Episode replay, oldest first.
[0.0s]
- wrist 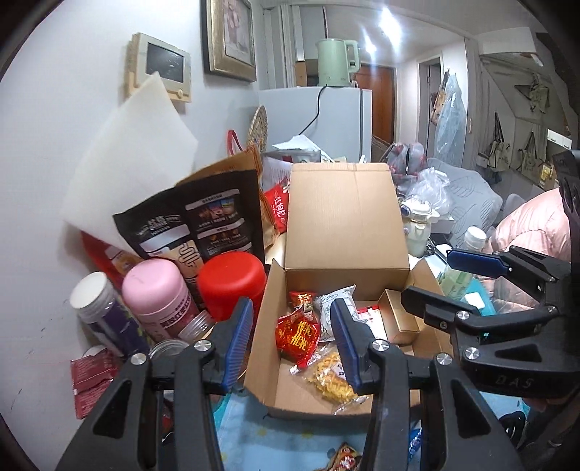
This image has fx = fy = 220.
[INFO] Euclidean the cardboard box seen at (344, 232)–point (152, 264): 338 millimetres
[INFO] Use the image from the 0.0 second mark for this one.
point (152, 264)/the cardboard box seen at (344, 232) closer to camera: point (152, 264)
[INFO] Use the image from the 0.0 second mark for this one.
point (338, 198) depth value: 434 millimetres
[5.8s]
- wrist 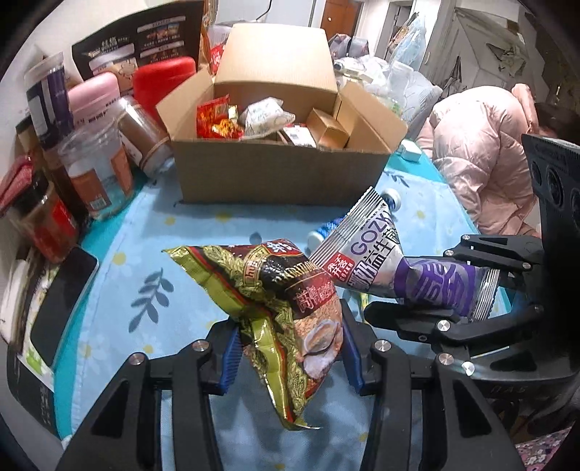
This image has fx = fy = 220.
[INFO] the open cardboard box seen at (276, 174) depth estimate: 220 millimetres
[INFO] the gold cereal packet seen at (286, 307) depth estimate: 82 millimetres
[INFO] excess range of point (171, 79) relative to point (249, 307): 121 millimetres
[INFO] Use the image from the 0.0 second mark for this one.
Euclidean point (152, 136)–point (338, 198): 402 millimetres
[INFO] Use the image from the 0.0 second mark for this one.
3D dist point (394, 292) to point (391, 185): 226 millimetres
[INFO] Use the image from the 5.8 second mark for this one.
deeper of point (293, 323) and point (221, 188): point (221, 188)
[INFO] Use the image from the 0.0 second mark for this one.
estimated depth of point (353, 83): 783 millimetres
